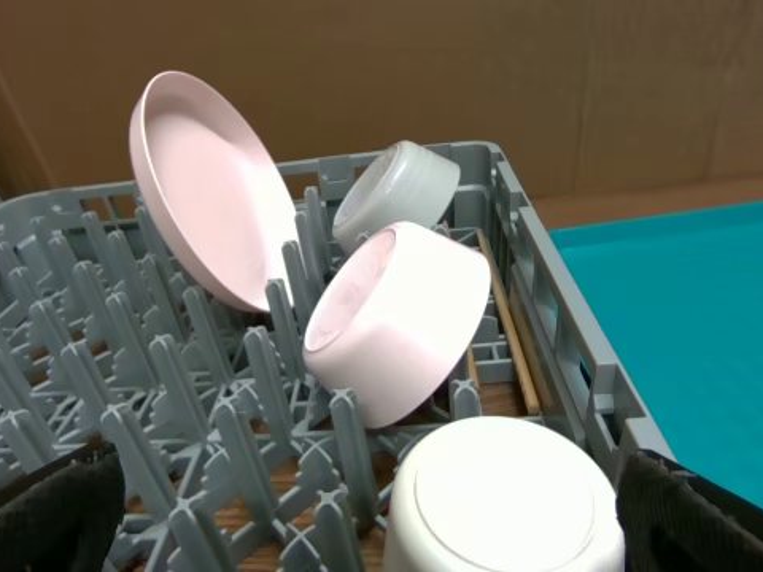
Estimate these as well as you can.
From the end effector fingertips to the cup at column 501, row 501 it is 1.8 inches.
